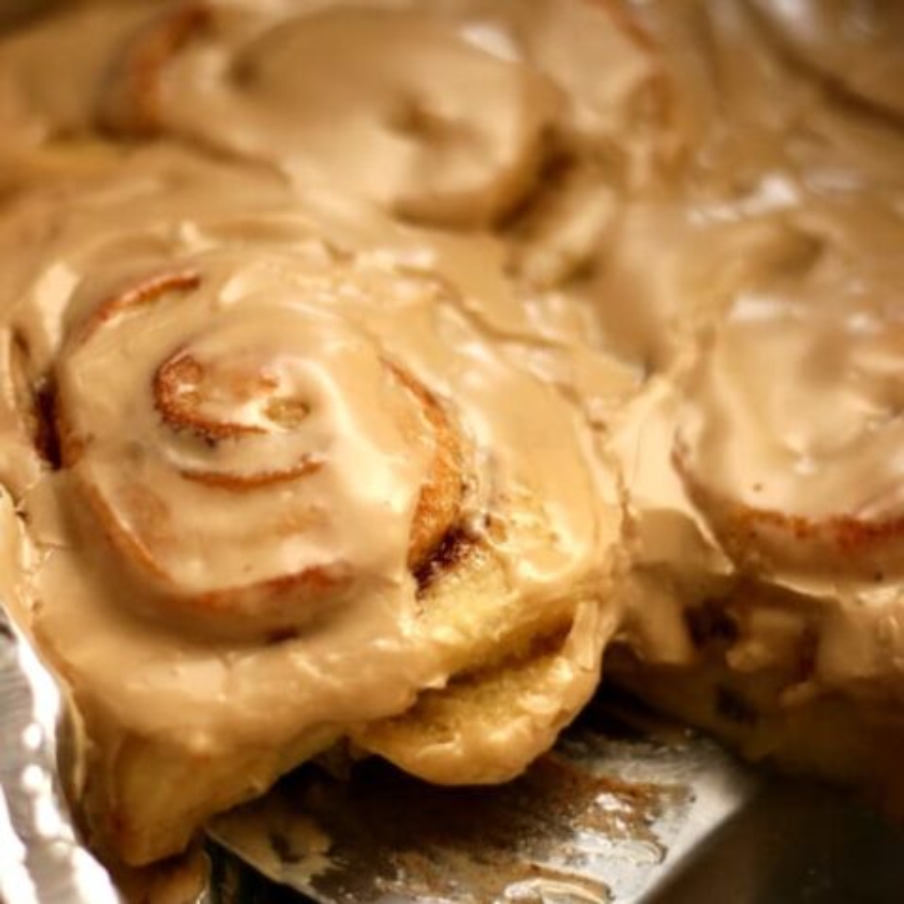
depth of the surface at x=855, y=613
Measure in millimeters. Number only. 392
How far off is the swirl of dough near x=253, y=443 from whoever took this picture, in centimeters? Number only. 38.0
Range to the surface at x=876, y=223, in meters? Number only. 0.444
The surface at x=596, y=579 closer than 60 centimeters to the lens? Yes.
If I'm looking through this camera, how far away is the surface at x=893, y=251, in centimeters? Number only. 43.7
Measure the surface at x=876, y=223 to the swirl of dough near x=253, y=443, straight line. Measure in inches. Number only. 4.5
